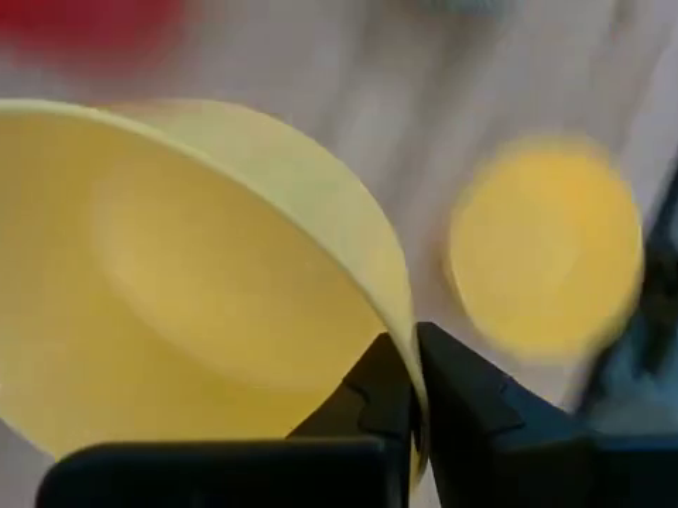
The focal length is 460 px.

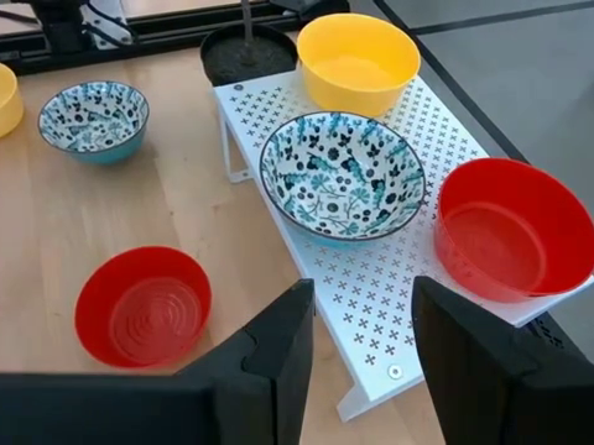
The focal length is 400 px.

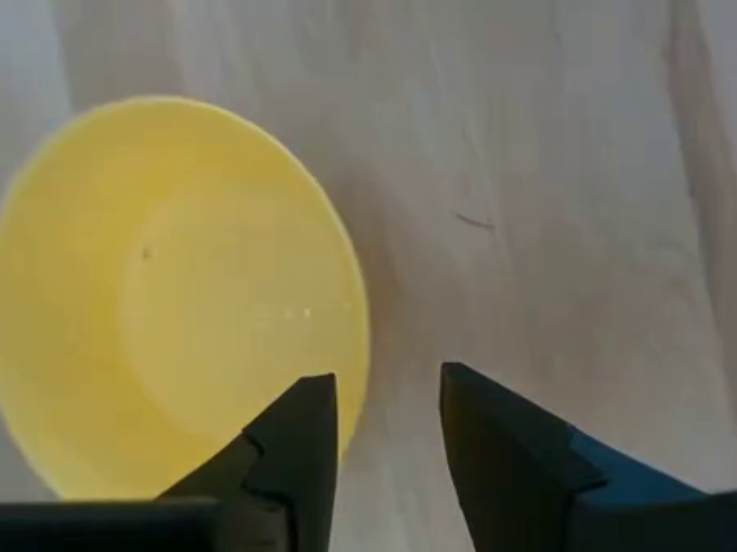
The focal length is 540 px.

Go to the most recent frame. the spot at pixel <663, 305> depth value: 14.8 centimetres
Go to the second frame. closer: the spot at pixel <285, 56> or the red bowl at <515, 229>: the red bowl at <515, 229>
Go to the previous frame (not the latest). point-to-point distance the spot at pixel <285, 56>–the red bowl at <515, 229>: 35.5 centimetres
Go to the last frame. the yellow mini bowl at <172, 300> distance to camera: 18.2 centimetres
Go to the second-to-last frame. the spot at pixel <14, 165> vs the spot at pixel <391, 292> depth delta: 21.1 centimetres
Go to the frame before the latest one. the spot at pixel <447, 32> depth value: 223.9 centimetres
